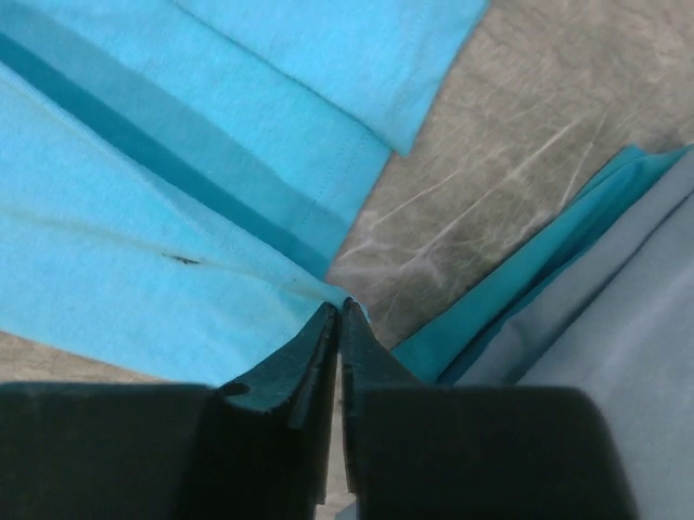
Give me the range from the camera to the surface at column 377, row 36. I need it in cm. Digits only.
14.6
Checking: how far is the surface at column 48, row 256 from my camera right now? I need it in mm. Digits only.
150
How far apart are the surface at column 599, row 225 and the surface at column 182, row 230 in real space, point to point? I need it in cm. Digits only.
17.1
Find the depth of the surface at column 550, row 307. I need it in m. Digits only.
0.166
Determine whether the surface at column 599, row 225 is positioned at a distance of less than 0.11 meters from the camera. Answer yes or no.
No
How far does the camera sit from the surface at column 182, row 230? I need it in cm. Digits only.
15.4
